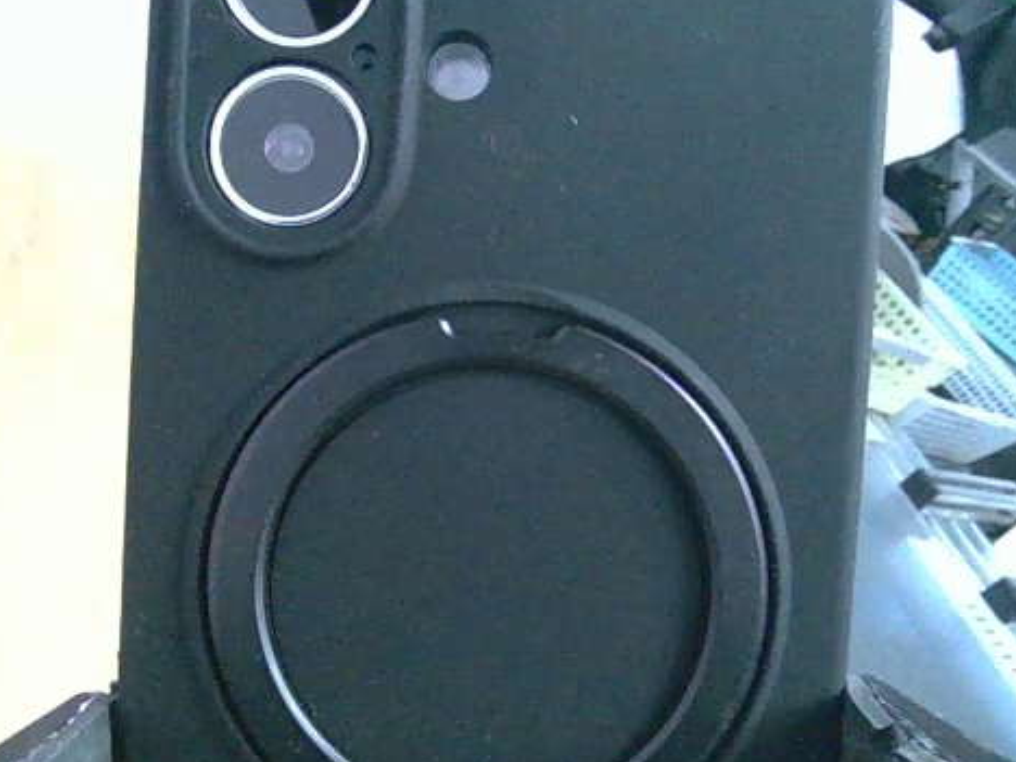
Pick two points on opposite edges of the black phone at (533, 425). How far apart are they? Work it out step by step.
Actual size ~ 7.2 cm
Edges: (132, 405), (860, 442)
Size in the image = sqrt((860 - 132)**2 + (442 - 405)**2) = 729 px
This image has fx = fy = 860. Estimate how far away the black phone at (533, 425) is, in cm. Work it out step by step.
Distance = focal length * actual size / size in the image = 860 * 7.2 / 729 = 8.5 cm
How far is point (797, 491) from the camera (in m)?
0.083
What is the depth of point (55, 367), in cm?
44.0
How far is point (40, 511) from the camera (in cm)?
37.8
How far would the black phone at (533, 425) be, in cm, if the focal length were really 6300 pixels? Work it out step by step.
Distance = focal length * actual size / size in the image = 6300 * 7.2 / 729 = 62.2 cm
